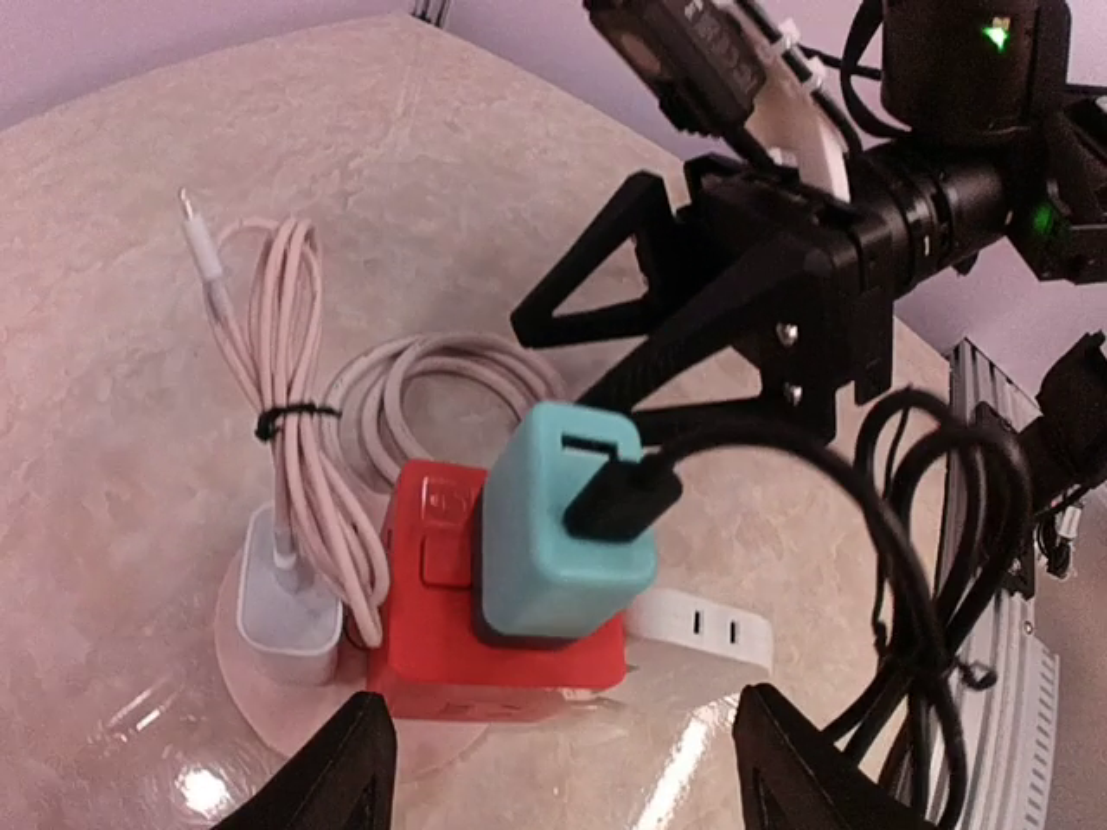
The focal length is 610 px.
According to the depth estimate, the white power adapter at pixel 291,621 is 13.7 cm from the camera.
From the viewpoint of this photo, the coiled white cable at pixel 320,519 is 11.6 cm away.
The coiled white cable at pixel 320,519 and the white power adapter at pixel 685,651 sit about 10.4 cm from each other.
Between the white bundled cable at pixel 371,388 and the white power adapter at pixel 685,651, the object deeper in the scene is the white bundled cable.
